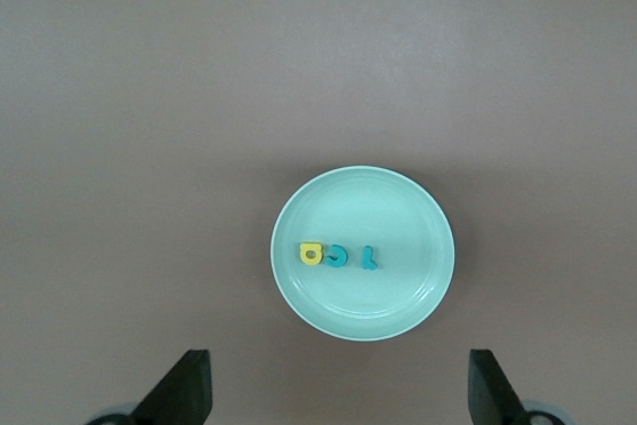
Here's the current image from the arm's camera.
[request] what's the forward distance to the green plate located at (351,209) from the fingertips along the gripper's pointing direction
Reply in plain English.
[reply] Ignoring sideways offset, the green plate located at (351,209) is ahead of the fingertips along the tool axis by 0.33 meters.
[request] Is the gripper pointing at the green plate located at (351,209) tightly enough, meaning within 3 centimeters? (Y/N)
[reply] Y
